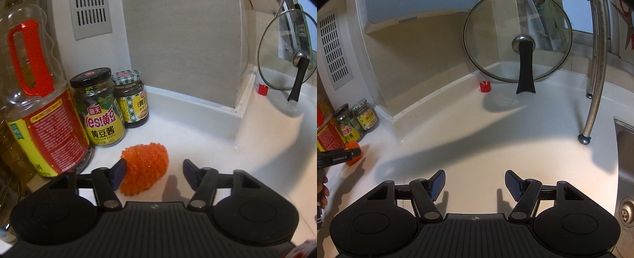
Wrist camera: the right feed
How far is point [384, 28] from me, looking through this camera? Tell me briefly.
The camera is 20.1 cm from point [384, 28].
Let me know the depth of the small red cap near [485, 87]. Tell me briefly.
45.0 cm or so.
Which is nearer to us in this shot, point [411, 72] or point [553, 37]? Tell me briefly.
point [411, 72]
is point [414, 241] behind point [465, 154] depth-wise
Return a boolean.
False
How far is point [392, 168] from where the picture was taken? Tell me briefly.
I'd say 26.5 cm.
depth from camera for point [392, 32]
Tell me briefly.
Roughly 22.2 cm from the viewpoint.
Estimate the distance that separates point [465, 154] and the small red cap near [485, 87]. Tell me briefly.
Looks like 26.8 cm.
